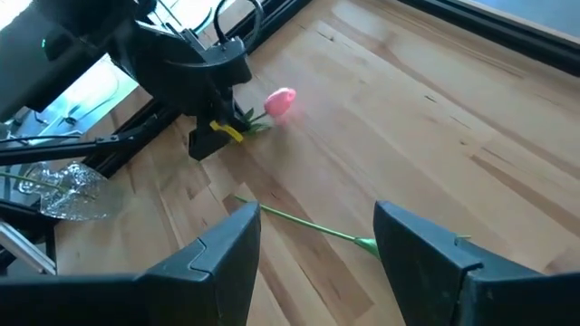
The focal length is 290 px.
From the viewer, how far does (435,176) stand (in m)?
0.326

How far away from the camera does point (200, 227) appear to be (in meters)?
0.422

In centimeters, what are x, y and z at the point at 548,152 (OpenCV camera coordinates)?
(25.3, -1.1, 29.2)

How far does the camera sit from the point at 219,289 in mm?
61

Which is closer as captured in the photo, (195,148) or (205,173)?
(195,148)

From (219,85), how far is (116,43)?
4.59 inches

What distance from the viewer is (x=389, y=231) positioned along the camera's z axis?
3.61 inches

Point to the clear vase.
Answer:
[63, 190]

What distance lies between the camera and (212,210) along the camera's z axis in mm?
427

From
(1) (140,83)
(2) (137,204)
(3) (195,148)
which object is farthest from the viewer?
(2) (137,204)

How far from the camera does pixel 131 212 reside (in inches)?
19.35

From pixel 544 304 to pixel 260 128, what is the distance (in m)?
0.433

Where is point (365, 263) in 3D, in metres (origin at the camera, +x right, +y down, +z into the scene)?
(0.075, 0.108, 0.315)

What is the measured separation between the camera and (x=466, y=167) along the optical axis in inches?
12.47

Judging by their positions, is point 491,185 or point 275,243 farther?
point 275,243

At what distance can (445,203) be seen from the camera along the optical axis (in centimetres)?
31.0

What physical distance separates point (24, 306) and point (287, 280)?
0.328 metres

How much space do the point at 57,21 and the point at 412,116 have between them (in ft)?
1.248
